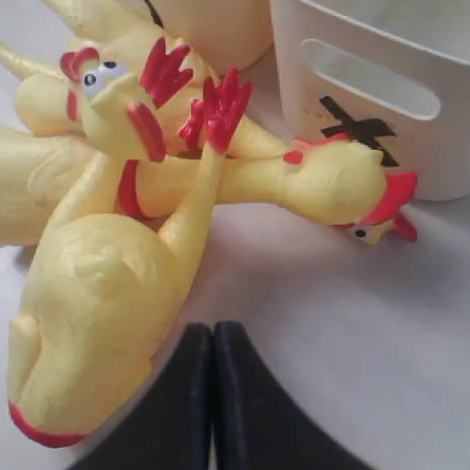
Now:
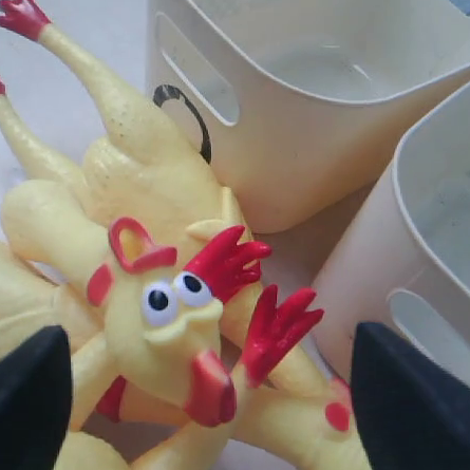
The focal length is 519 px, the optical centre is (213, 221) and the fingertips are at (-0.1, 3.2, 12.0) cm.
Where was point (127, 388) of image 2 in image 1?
[136, 181]
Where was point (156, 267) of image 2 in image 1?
[85, 63]
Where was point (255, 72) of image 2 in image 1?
out of view
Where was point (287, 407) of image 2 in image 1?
[255, 165]
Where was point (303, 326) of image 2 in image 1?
[241, 100]
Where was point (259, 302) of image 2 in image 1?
[204, 94]
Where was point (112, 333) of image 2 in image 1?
[84, 124]
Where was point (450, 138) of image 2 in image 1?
out of view
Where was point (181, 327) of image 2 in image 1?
[109, 90]
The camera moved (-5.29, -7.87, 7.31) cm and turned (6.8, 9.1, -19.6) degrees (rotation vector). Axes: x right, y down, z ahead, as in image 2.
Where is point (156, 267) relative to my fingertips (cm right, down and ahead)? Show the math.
Match in image 1: (85, 63)
Lens distortion: small
Corrected for the turn = (85, 63) rotated by (-6.8, -9.1, 19.6) degrees = (53, 74)
Parallax in y = 74 - 267 = -193 px
Pixels from centre = 74 - 221 = -147 px
Depth = (focal length × move down - pixels from centre × move ahead) / parallax = (519 × (-7.87) - (-147) × 7.31) / (-193) = (-4084.53 - (-1074.57)) / (-193) = -3009.96 / (-193) = 15.6 cm
Right of the camera = (x - centre x) × depth / focal length = (156 - 213) × 15.6 / 519 = -1.7 cm
Down from the camera = (y - centre y) × depth / focal length = (267 - 221) × 15.6 / 519 = 1.4 cm
From the fingertips = (right, down, depth) - fingertips = (-1.7, 1.4, 15.6) - (-0.1, 3.2, 12.0) = (-1.6, -1.8, 3.6) cm
Would closing now pinch that exact spot? no
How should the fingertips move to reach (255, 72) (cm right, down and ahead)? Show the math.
Match in image 1: out of view, so can't triangulate
Estimated depth ≈ 24.5 cm
Right of the camera = (x - centre x) × depth / focal length = (255 - 213) × 24.5 / 519 = 2.0 cm
Down from the camera = (y - centre y) × depth / focal length = (72 - 221) × 24.5 / 519 = -7.0 cm
From the fingertips = (right, down, depth) - fingertips = (2.0, -7.0, 24.5) - (-0.1, 3.2, 12.0) = (2.1, -10.2, 12.5) cm
Would closing now pinch that exact spot? no
